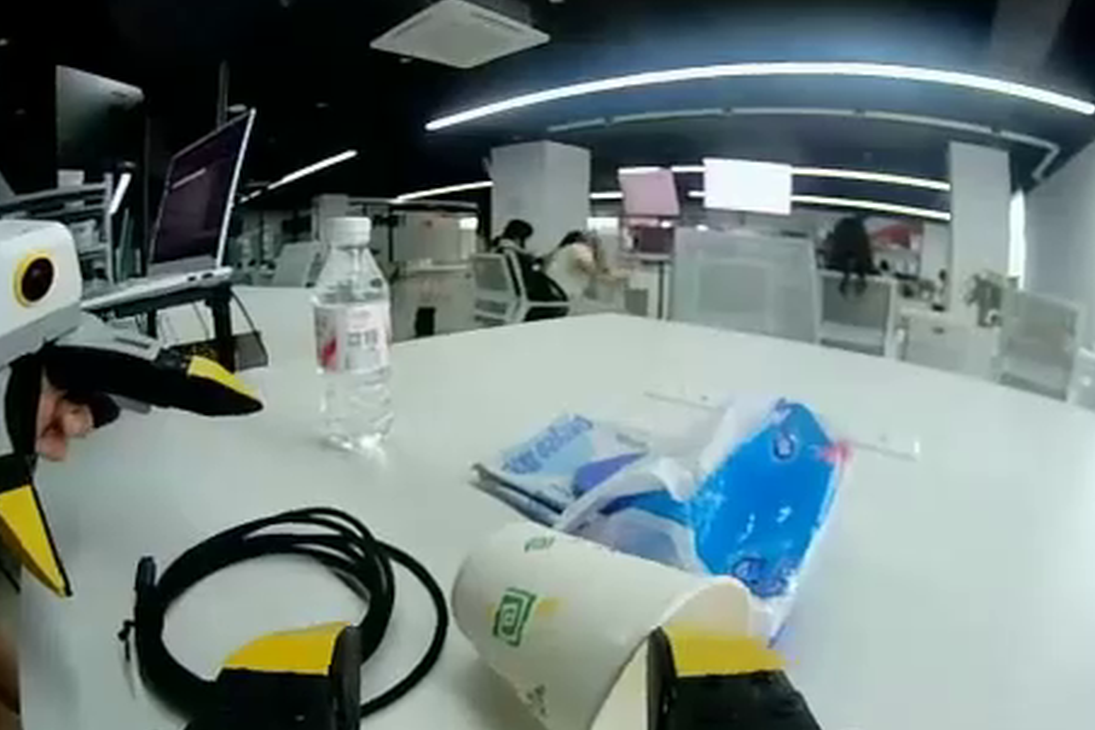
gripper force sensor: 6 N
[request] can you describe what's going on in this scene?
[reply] a gripper with yellow-tipped jaws is over a white table in an office, next to a paper cup lying on its side. a coiled black cable, a clear plastic bottle and some blue and white packaging are also on the table. people are sitting in the background, and another yellow-tipped gripper is at the left.
[request] What's the actual width across the bottle seen at <354, 368>? Report lengths in centimeters. Tell me briefly.
[reply] Close to 5.7 centimeters.
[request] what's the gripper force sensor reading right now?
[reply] 6 N
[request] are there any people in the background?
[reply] yes, a few people sitting
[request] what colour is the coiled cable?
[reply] the coiled cable is black.
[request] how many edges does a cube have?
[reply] 12 edges
